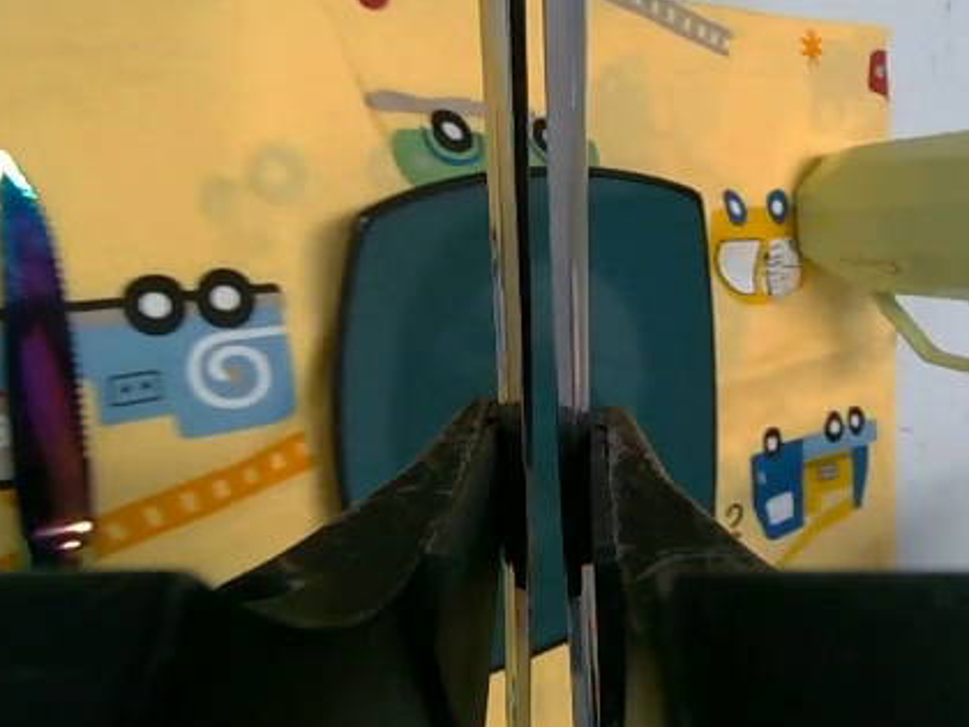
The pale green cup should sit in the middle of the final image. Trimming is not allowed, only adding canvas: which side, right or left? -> right
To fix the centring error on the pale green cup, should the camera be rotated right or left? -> right
